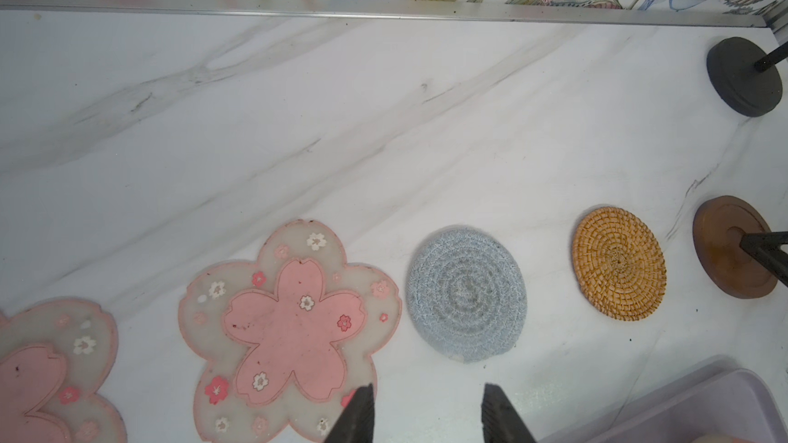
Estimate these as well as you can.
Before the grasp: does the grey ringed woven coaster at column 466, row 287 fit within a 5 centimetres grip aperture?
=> no
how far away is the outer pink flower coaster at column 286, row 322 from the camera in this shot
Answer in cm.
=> approximately 22.8 centimetres
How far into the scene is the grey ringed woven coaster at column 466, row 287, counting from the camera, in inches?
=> approximately 10.3 inches
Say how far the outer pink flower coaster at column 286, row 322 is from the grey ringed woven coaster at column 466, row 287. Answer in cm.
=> approximately 14.3 centimetres
